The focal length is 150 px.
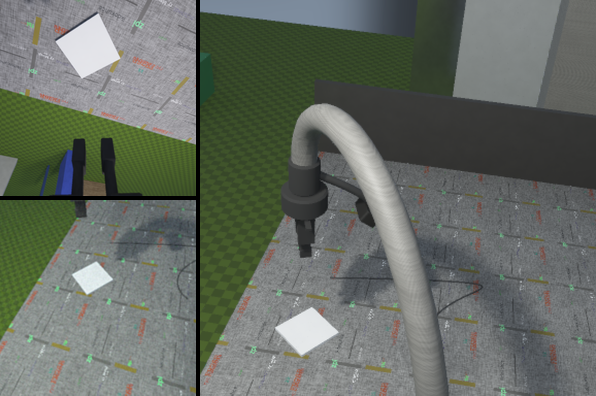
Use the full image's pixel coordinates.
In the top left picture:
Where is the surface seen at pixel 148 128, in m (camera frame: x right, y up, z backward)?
(0.142, -0.088, -0.432)

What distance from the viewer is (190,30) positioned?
0.893 feet

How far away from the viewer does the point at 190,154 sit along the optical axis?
2.154m

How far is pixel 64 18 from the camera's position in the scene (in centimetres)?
25.3

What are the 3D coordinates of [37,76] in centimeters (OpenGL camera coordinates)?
(-13.4, 4.8, -31.9)

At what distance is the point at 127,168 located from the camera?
2.379 m

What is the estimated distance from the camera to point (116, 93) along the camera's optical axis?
0.353 meters

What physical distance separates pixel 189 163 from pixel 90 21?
270.4cm

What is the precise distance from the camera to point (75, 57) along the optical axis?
0.289m

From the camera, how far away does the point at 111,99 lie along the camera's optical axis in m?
0.363

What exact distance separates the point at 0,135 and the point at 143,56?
209.6 cm

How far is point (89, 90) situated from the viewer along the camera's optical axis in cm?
34.6

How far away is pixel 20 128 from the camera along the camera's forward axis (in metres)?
1.748

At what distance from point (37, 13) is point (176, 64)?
0.280m

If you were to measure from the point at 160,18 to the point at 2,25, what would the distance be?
27.5 cm

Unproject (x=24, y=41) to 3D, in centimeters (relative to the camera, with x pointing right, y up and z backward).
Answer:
(-13.9, 10.7, -27.3)
